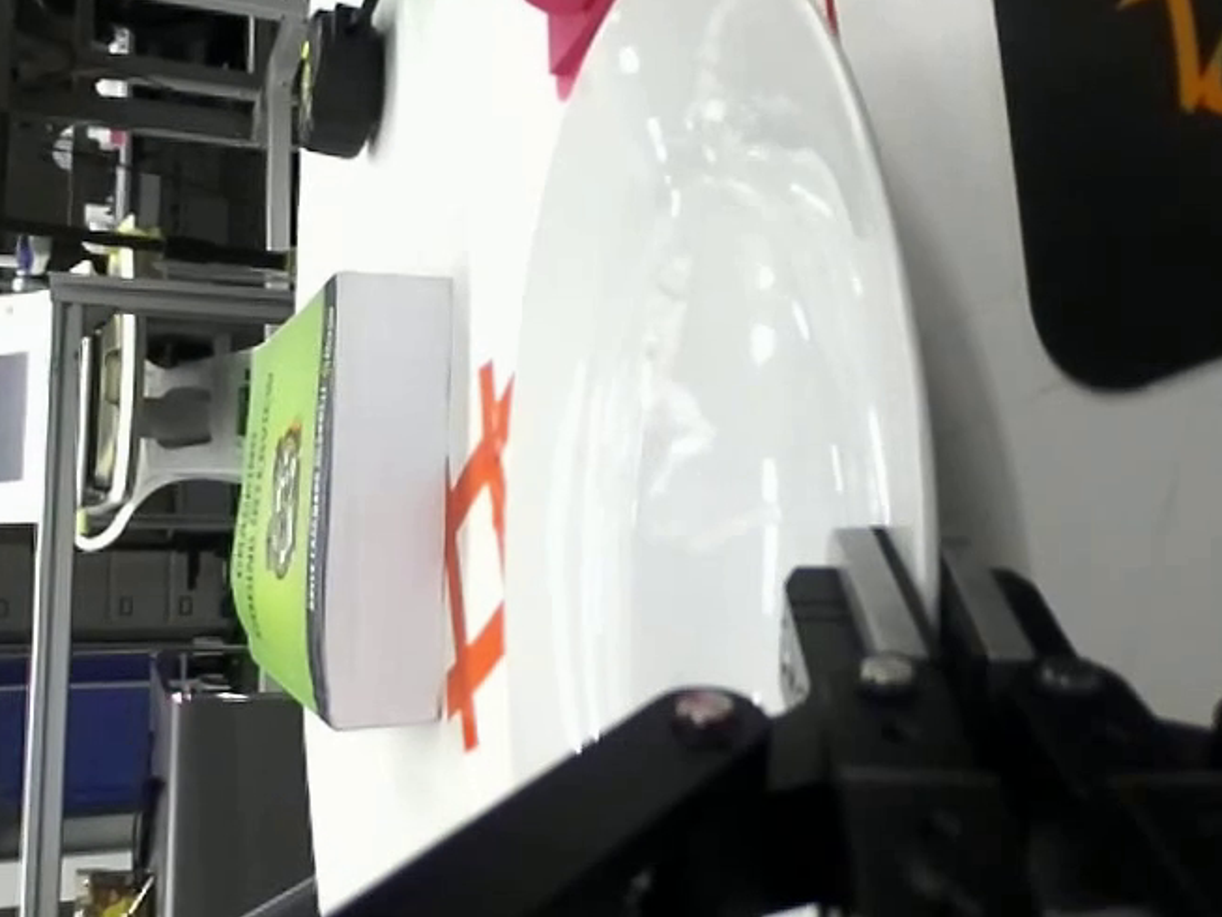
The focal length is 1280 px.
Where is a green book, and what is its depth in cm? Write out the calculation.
Pixel: (343, 485)
Edges: (338, 727), (343, 274)
Size in the image = sqrt((343 - 338)^2 + (727 - 274)^2) = 453 px
Actual size ≈ 17.7 cm
Distance from the camera = focal length * actual size / size in the image = 1280 * 17.7 / 453 = 50.0 cm
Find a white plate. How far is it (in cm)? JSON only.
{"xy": [717, 369], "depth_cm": 25.8}
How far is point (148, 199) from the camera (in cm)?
466.9
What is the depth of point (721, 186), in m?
0.251
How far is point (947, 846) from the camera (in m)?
0.094
